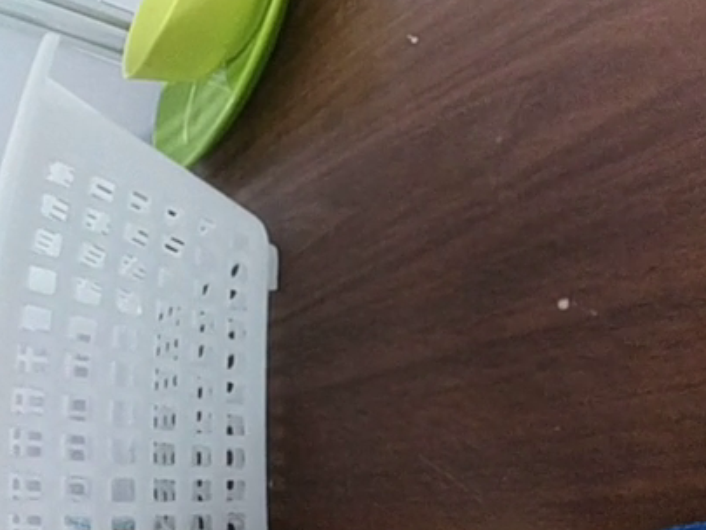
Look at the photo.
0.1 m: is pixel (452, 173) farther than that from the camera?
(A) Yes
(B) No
(A) Yes
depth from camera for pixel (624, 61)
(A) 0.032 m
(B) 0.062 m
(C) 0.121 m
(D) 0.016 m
(C) 0.121 m
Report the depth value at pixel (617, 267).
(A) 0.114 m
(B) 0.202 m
(A) 0.114 m
